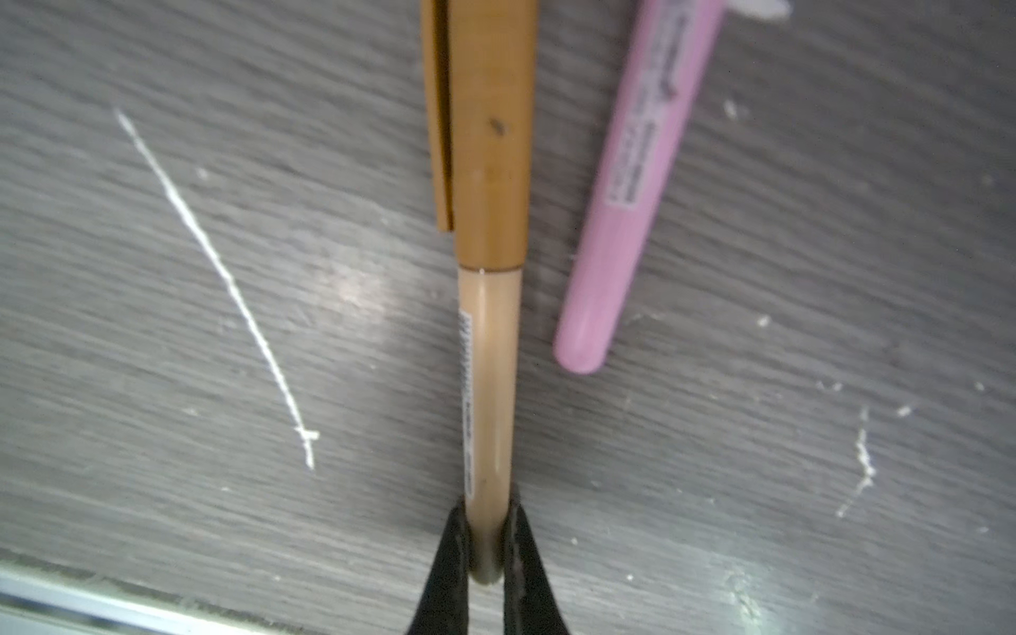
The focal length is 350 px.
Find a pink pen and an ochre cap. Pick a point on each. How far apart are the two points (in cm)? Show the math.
Pink pen: pixel (633, 192), depth ≈ 5.7 cm
Ochre cap: pixel (490, 138), depth ≈ 5.4 cm
Gap across the image ≈ 2.4 cm
Depth gap = 5.7 - 5.4 = 0.3 cm
Total distance = √(gap across the image² + depth gap²) = √(2.4² + 0.3²) = 2.4 cm
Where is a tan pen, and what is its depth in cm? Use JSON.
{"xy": [490, 385], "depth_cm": 6.9}
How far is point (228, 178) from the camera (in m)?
0.07
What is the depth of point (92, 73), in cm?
6.3
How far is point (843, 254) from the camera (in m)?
0.07
